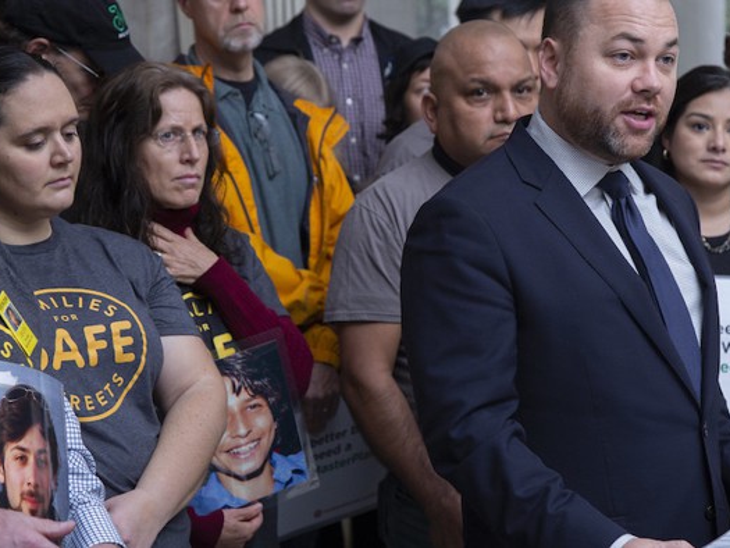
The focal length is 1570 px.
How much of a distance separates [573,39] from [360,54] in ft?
11.9

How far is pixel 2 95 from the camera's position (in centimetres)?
370

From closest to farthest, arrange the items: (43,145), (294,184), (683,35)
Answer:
(43,145), (294,184), (683,35)

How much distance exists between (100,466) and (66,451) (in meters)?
0.32

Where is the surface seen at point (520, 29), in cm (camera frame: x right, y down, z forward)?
(60, -93, 598)

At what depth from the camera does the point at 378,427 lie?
453 centimetres

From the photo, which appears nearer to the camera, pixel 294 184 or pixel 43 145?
pixel 43 145

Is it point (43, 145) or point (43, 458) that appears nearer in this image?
point (43, 458)

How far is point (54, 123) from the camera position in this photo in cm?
372

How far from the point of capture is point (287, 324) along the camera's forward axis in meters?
4.51

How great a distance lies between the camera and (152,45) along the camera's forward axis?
777 centimetres

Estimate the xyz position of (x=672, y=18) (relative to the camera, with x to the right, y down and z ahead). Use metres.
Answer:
(0.65, -0.54, 3.31)

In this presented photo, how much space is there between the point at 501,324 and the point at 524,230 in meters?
0.22

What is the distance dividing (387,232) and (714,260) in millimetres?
1119

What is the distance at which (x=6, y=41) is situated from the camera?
15.3 ft

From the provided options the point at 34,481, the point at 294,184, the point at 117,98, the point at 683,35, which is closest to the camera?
the point at 34,481

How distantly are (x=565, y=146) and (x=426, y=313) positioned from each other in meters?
0.50

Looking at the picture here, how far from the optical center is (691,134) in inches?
205

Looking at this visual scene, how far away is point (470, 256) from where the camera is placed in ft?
10.3

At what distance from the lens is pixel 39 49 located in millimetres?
4651

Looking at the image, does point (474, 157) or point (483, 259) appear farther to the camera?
point (474, 157)

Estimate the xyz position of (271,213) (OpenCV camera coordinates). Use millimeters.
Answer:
(-309, -201, 5233)

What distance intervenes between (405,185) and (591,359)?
5.69ft
